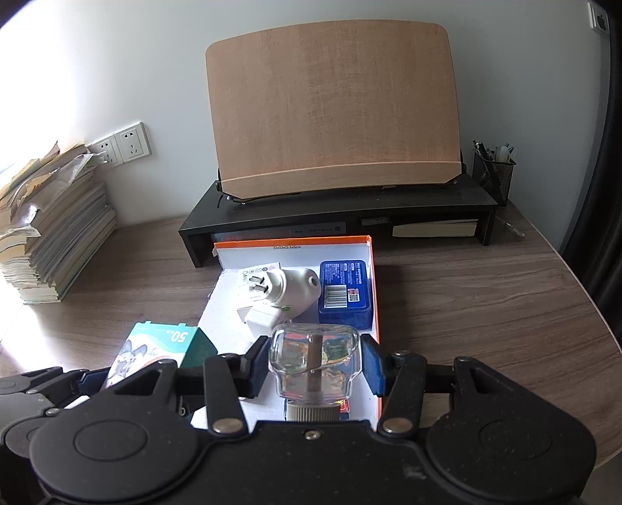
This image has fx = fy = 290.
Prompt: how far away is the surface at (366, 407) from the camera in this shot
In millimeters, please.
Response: 248 millimeters

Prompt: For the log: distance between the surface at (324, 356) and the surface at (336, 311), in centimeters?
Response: 19.4 centimeters

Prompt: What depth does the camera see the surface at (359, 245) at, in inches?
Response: 15.3 inches

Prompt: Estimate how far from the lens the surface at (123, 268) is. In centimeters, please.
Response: 50.4 centimeters

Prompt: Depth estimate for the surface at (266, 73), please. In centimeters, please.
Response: 36.5 centimeters

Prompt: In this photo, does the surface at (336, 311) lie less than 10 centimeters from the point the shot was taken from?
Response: No

